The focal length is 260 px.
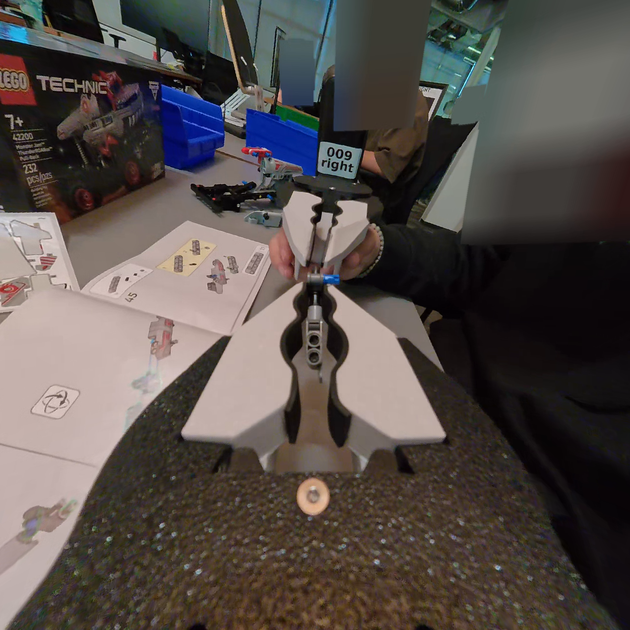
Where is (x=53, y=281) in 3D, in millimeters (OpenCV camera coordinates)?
(-214, -27, 216)

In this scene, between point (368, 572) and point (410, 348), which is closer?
point (368, 572)

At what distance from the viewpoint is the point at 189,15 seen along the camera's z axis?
4209 mm

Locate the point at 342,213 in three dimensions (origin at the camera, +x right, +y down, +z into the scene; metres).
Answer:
(0.020, -0.075, 0.196)

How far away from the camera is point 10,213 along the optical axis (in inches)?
9.12

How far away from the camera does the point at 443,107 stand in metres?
4.29

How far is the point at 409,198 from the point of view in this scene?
1.26m

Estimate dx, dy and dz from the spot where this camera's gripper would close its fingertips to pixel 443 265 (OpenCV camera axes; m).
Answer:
(0.180, -0.055, 0.218)

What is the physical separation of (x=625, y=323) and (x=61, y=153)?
52.2 centimetres

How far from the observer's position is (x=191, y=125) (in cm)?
61.3

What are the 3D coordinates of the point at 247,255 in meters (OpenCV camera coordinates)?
(-0.087, -0.076, 0.338)

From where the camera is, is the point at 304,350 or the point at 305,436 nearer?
the point at 305,436

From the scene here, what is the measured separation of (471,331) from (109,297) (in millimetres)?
387

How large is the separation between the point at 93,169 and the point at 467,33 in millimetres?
6413

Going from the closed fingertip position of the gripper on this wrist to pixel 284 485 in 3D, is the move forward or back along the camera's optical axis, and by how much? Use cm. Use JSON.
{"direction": "back", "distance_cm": 10.1}

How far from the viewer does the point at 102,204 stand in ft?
1.07

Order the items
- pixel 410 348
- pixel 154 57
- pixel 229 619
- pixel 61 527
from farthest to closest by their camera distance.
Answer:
pixel 154 57
pixel 61 527
pixel 410 348
pixel 229 619

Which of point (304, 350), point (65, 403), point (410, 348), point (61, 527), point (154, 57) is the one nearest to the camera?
point (410, 348)

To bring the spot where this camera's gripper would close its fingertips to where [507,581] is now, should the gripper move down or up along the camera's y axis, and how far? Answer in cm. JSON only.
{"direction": "down", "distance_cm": 5.5}

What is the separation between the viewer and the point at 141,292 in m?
0.23

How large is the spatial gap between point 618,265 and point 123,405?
39.9 cm

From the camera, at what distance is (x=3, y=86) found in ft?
0.64

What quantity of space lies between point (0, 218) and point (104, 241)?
7.0 cm

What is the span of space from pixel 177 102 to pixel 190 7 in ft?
21.05

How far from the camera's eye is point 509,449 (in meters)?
0.06

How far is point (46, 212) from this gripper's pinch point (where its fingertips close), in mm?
288

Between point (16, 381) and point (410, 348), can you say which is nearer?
point (410, 348)
